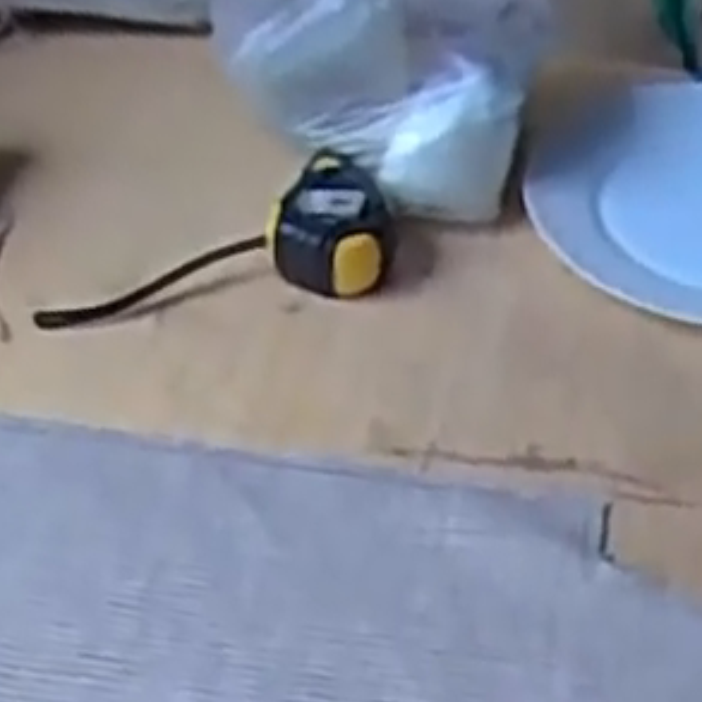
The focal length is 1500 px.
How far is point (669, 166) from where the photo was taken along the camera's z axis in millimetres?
908

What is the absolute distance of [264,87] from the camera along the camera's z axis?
90.4cm

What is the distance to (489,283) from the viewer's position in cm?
86.1

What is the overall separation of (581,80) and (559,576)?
41.6 cm

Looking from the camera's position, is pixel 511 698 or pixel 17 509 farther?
pixel 17 509

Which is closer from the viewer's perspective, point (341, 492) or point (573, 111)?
point (341, 492)

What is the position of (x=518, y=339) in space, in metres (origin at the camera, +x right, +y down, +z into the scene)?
(0.093, -0.007, 0.832)

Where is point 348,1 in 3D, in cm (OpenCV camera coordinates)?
(0.0, -19.3, 86.3)

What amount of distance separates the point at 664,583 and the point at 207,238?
0.331m

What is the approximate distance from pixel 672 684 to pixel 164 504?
0.817 feet

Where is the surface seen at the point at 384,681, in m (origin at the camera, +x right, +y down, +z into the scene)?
(0.014, 0.143, 0.641)

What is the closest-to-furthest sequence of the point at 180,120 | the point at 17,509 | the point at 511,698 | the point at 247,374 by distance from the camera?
the point at 511,698 → the point at 17,509 → the point at 247,374 → the point at 180,120

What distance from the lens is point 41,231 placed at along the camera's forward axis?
2.839 ft

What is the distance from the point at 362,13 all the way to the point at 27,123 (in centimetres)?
21.5

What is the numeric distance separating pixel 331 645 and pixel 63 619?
11.7 cm

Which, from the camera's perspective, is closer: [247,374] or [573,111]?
[247,374]

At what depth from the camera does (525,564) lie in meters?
0.688

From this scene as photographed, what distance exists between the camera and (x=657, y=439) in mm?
759

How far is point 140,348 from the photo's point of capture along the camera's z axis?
799 millimetres

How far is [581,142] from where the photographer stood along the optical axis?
0.928 meters

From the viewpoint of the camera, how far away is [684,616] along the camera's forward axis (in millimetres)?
670

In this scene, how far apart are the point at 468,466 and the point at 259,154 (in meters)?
0.264

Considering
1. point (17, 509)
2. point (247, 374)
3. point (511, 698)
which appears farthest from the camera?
point (247, 374)
